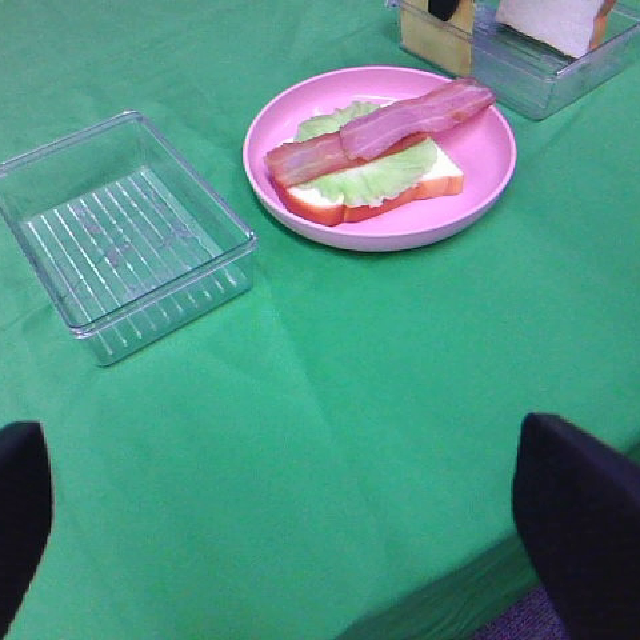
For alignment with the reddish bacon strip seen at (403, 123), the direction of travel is right.
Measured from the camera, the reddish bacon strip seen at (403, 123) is 52.3 cm away.
